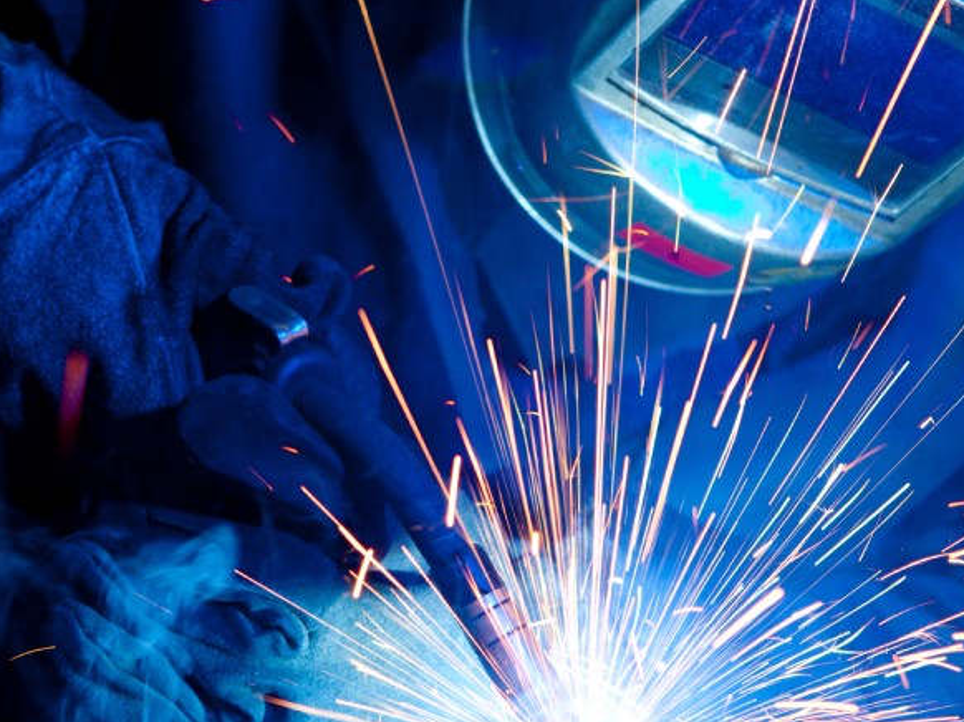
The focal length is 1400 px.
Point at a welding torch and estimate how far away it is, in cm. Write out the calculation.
Position in the image: (388, 481)
Edges: (244, 287), (527, 684)
Apparent size = sqrt((527 - 244)^2 + (684 - 287)^2) = 488 px
Physical size: about 18.8 cm
Depth = focal length * physical size / apparent size = 1400 * 18.8 / 488 = 53.9 cm
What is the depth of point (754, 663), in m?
0.760
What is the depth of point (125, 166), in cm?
58.9
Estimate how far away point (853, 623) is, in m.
0.773
